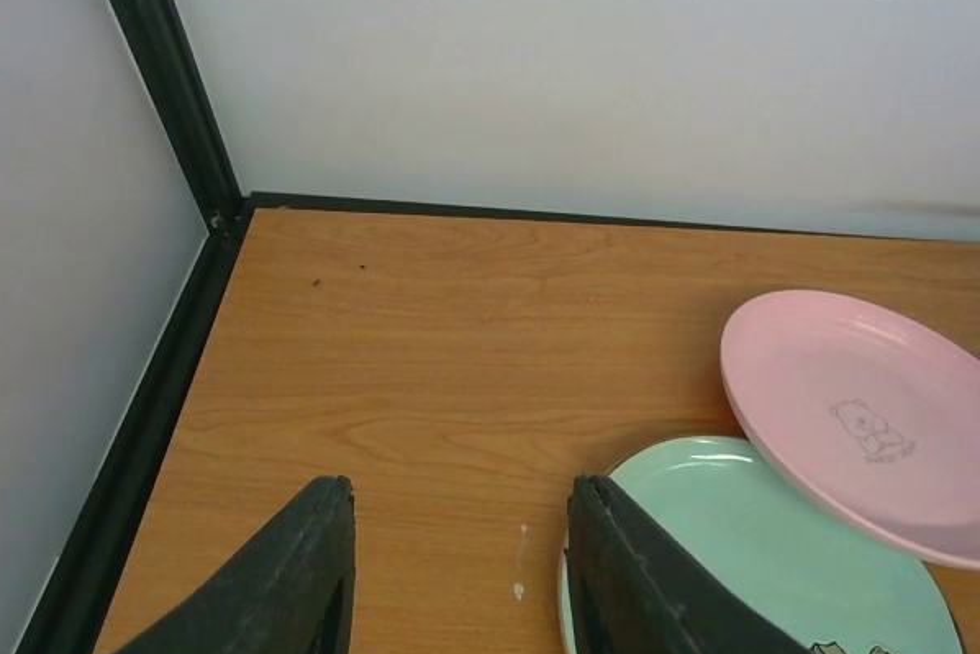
Horizontally, is the gripper to the left or right of the pink plate at (857, 400) in the frame?
A: left
B: right
A
If the gripper's fingertips can go 0.7 meters, is the mint green plate at (810, 572) too far away to reach in a straight line?
A: Yes
B: No
B
Considering only the image's vertical axis, to reach the pink plate at (857, 400), which way does the mint green plate at (810, 572) need to move?
A: down
B: up
B
Can you tell me whether moving the gripper 0.56 meters forward would leave its fingertips short of the pink plate at (857, 400)?
A: No
B: Yes
A
